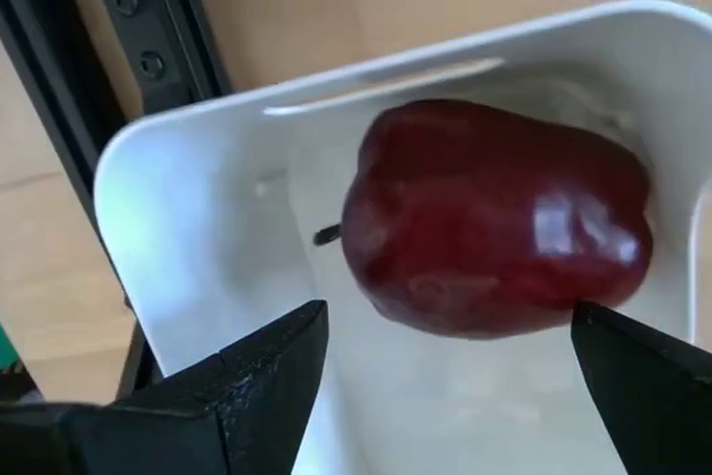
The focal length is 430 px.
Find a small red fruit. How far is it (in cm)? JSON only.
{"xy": [496, 217], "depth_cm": 9.3}
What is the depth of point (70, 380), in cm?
24.8
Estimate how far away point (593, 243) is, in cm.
9.5
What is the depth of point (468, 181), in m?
0.095
